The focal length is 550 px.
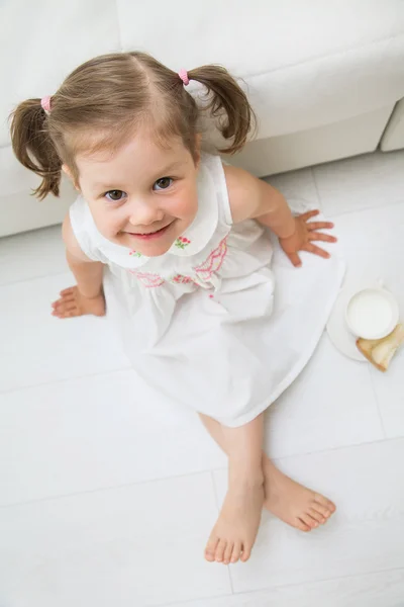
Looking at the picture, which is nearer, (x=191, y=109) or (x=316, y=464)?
(x=191, y=109)

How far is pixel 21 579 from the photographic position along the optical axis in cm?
114

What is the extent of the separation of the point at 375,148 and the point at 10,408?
97 cm

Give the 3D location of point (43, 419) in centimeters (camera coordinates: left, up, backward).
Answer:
(35, -25, -121)

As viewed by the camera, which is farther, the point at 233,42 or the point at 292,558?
the point at 292,558

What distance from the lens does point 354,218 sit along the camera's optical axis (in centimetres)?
119

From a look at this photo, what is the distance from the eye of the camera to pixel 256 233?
42.2 inches

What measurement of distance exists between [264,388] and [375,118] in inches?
21.3

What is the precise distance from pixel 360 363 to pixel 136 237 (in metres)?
0.59

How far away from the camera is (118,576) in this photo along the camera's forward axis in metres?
1.11

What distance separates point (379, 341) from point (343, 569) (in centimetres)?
44

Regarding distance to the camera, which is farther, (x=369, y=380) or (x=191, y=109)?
(x=369, y=380)

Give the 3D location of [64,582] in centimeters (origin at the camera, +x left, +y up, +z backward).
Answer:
(28, -57, -112)

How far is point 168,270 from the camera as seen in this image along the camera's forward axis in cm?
93

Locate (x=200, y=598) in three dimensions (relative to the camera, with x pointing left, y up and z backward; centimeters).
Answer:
(0, -58, -108)

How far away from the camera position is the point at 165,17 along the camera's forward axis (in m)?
0.81

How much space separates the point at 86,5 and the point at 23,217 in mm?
456

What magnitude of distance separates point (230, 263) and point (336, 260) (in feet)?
0.88

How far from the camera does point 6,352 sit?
1250 mm

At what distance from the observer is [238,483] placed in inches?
41.0

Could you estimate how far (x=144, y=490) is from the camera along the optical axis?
1.14m
